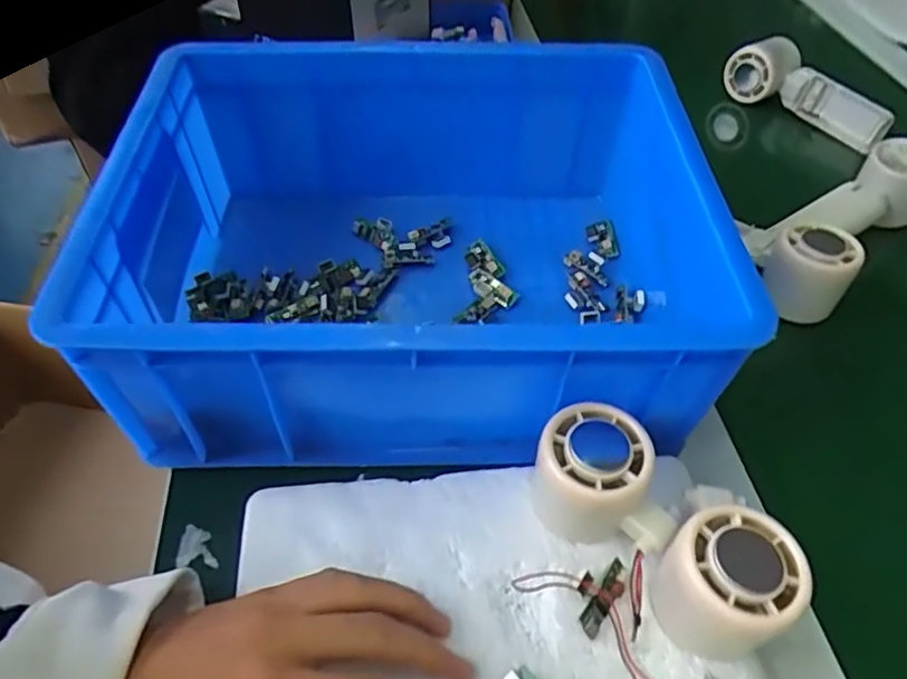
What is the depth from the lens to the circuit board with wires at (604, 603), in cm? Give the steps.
Opposite edges: (623, 565), (584, 632)
Physical size parallel to the image plane ≈ 3.8 cm
Size in pixels = √((623 - 584)² + (632 - 565)²) = 78 px
Focal length ≈ 630 px
Distance from the camera = focal length · physical size / size in pixels = 630 · 3.8 / 78 = 30.7 cm
